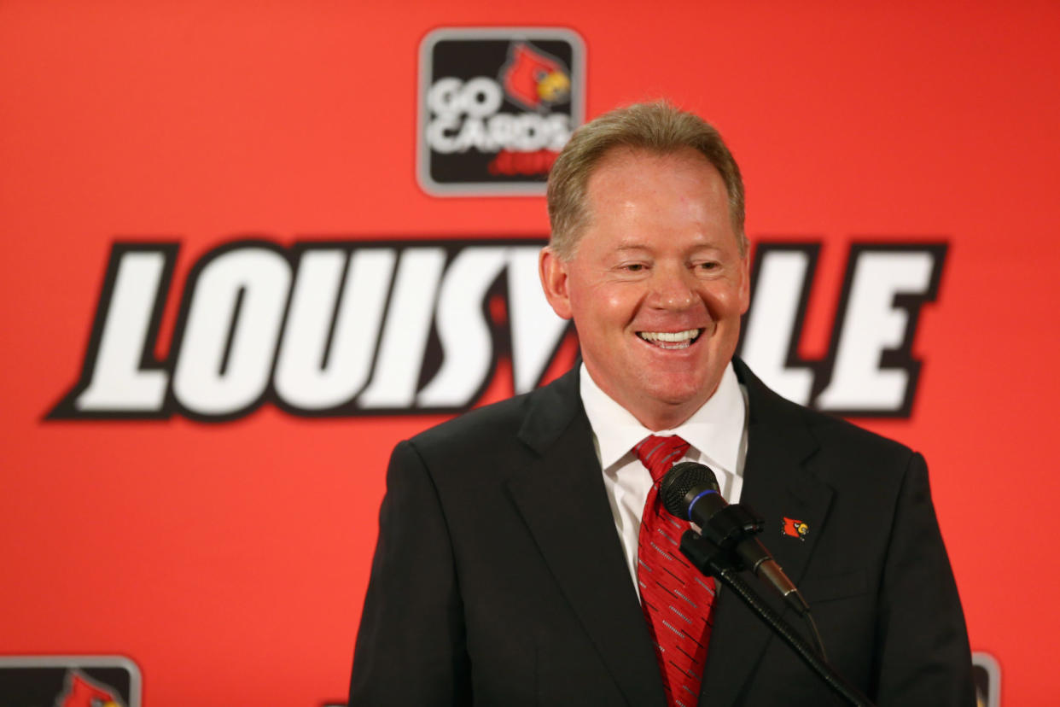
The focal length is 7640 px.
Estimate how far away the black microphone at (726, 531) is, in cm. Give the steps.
Edge pixels: (659, 491), (810, 610)
Actual size across the view: about 15.4 cm
Size in the image = sqrt((810 - 659)^2 + (610 - 491)^2) = 192 px
Distance from the camera = focal length * actual size / size in the image = 7640 * 15.4 / 192 = 612.8 cm
